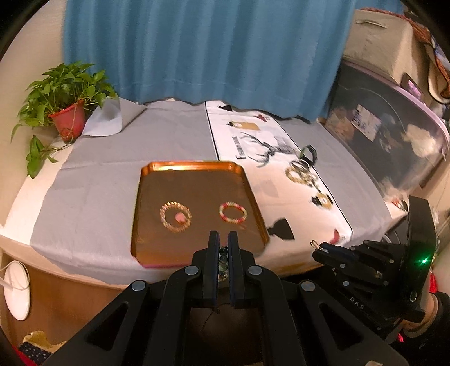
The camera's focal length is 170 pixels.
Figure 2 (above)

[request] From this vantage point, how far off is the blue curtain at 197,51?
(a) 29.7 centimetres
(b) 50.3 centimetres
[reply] b
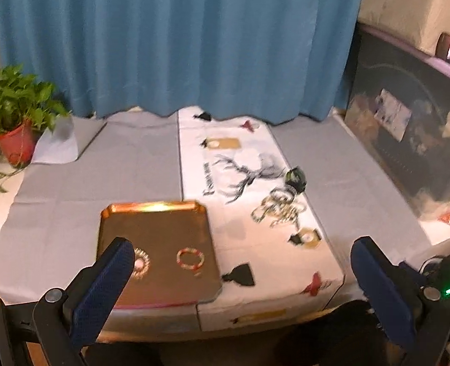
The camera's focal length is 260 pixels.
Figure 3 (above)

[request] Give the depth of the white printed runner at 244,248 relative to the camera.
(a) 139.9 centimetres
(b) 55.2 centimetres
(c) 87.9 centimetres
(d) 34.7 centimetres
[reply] b
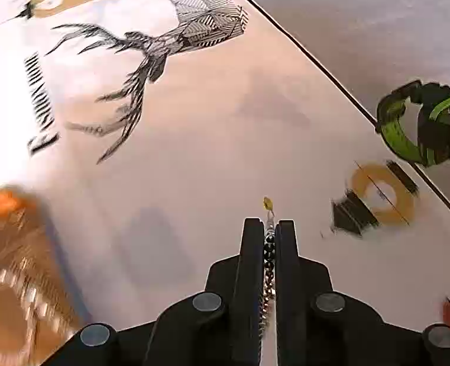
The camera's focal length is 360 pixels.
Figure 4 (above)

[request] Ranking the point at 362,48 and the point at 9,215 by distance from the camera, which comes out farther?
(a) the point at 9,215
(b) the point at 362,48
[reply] b
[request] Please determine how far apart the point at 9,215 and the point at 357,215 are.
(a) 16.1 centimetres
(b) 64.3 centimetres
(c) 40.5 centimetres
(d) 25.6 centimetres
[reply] d
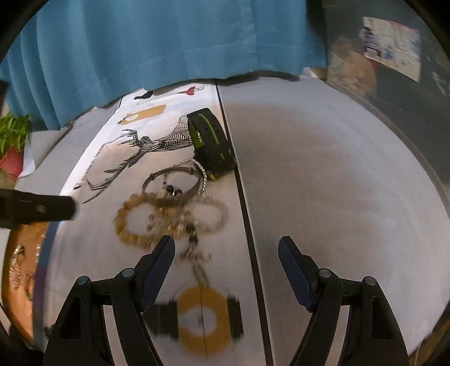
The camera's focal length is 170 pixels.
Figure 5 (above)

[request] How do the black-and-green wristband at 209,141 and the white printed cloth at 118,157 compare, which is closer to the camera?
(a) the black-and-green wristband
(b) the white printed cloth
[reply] a
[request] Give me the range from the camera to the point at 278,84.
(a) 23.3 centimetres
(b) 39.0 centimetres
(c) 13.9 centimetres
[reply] b
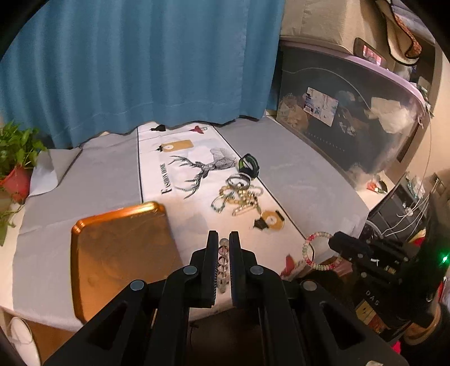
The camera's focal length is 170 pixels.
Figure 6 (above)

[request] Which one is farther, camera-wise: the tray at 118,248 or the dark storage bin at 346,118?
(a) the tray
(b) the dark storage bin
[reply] b
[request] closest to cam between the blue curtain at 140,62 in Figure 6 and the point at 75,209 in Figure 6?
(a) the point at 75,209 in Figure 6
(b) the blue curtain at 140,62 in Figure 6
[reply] a
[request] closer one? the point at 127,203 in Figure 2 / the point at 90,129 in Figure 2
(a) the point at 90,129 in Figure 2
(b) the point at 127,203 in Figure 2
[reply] b
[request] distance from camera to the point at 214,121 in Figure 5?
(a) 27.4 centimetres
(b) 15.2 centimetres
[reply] b
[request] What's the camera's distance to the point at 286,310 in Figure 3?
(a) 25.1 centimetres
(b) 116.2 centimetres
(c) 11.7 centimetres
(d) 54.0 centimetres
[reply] d
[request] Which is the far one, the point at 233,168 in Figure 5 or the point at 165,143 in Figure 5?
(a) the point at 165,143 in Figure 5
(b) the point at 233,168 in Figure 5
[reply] a
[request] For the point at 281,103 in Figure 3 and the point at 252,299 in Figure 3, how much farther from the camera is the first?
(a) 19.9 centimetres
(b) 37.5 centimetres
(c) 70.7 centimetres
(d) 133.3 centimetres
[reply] b
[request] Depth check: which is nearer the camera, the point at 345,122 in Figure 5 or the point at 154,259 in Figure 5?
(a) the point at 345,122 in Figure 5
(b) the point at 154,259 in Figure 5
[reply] b
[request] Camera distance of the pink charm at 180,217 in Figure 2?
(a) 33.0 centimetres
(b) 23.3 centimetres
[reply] a
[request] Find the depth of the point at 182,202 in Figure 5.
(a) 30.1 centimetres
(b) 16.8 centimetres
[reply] b
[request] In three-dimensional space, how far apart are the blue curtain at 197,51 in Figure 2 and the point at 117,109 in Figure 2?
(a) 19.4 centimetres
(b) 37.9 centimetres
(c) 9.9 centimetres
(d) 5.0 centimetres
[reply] b
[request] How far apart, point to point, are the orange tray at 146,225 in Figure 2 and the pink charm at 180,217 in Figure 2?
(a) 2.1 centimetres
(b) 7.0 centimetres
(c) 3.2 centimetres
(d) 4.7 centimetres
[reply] b
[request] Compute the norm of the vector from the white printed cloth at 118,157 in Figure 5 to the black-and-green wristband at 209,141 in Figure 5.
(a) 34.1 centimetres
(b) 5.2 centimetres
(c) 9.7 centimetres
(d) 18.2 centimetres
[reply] d
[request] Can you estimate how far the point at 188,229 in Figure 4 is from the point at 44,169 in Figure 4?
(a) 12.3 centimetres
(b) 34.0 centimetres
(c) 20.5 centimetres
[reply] a
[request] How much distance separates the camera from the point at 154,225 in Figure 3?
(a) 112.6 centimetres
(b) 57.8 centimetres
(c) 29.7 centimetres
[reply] b
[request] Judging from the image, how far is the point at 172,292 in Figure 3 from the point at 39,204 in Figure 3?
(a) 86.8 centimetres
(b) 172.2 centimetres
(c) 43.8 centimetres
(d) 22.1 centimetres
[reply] c
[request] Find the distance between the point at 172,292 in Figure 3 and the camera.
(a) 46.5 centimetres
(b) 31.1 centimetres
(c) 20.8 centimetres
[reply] a
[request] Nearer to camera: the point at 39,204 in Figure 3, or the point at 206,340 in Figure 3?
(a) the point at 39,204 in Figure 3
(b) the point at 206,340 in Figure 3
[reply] a
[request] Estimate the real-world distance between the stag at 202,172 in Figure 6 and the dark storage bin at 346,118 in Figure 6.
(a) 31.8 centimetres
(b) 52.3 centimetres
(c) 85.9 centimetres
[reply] b
